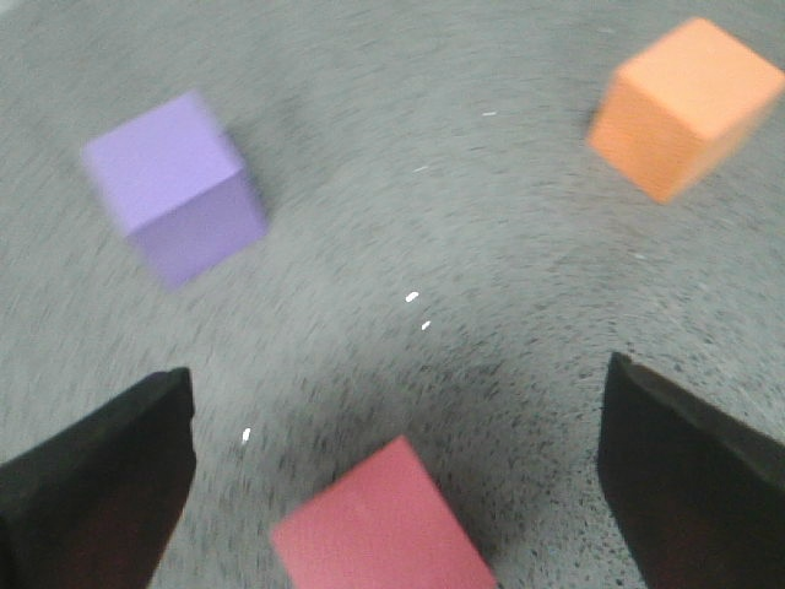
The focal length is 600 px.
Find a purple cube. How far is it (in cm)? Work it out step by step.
Pixel: (178, 193)
Opposite edges: (135, 118), (220, 260)
Span in pixels = √((220 − 135)² + (260 − 118)²) = 165 px
Real span ≈ 8.5 cm
Distance from the camera = focal length × real span ÷ span in pixels = 600 × 8.5 ÷ 165 = 30.9 cm
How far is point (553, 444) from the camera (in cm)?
29.0
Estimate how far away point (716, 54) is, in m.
0.32
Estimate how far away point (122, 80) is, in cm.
41.5
